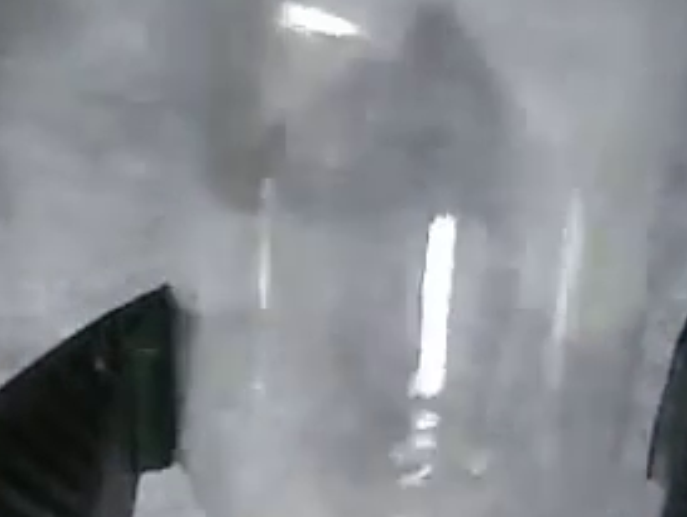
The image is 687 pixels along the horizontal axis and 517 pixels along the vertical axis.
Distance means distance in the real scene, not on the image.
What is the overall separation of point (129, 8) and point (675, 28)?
0.06 meters

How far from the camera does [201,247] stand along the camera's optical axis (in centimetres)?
13.2

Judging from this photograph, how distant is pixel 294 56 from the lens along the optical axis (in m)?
0.12

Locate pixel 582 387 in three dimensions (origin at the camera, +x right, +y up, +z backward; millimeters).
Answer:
(29, -15, -140)

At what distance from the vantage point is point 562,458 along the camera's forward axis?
0.475 ft

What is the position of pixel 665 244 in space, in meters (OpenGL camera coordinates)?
(0.037, 0.002, -0.131)

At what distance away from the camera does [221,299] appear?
13.6cm

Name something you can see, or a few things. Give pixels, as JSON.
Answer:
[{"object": "clear bottle", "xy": [409, 176]}]

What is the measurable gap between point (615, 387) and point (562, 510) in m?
0.02

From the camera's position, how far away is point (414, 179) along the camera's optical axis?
0.419 feet

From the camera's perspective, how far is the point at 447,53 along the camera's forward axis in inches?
4.76

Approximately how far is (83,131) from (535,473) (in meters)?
0.07

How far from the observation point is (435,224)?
0.13m

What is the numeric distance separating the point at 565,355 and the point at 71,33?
0.07m

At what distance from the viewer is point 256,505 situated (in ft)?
0.49
